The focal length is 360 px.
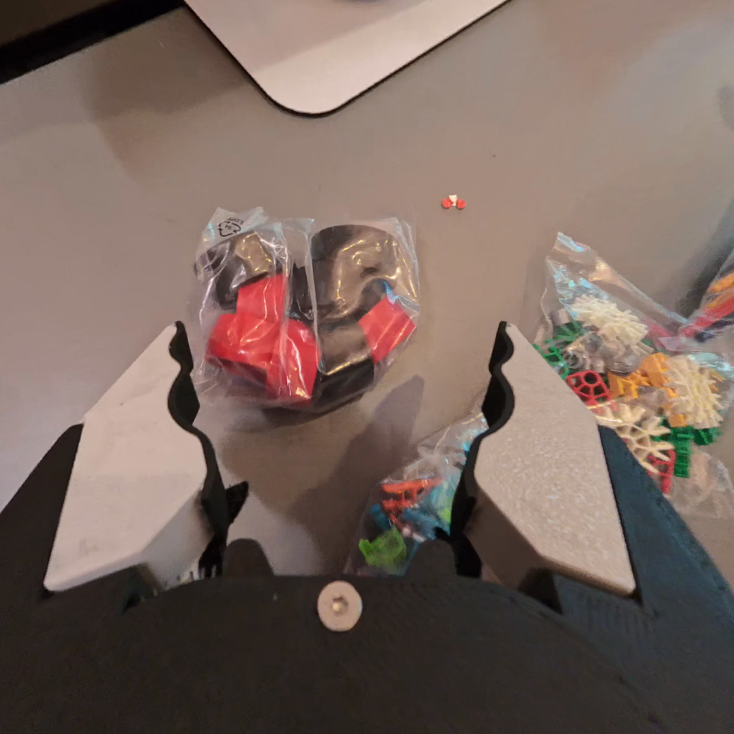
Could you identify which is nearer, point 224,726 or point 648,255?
point 224,726

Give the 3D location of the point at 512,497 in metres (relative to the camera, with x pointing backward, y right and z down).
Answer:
(-0.070, 0.027, 0.024)

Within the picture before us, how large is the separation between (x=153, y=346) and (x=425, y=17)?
27.2cm

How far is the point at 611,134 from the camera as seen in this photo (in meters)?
0.253

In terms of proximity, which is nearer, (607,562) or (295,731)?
(295,731)

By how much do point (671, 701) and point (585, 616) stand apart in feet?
0.034

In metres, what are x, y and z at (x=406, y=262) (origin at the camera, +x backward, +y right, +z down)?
(-0.164, 0.017, -0.048)

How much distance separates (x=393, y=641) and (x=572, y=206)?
265 millimetres

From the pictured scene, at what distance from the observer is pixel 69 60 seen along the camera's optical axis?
6.98 inches

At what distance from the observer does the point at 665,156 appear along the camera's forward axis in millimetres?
260

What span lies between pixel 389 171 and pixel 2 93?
0.672 ft

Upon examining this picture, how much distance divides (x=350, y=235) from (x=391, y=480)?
118mm

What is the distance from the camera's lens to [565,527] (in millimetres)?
66

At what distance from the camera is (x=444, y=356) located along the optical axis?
7.94 inches

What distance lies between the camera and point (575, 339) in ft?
0.665

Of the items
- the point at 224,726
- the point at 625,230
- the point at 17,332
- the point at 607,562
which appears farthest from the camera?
the point at 625,230

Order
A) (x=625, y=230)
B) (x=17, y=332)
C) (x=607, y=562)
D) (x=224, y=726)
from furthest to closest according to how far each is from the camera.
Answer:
(x=625, y=230) → (x=17, y=332) → (x=607, y=562) → (x=224, y=726)

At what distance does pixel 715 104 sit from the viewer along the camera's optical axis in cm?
27.8

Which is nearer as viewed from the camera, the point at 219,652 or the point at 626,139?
the point at 219,652

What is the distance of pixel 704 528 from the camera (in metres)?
0.221

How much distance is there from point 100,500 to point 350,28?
0.921 ft

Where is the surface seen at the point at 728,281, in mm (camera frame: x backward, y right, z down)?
(-224, 208, -50)

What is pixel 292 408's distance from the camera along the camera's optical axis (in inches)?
6.25
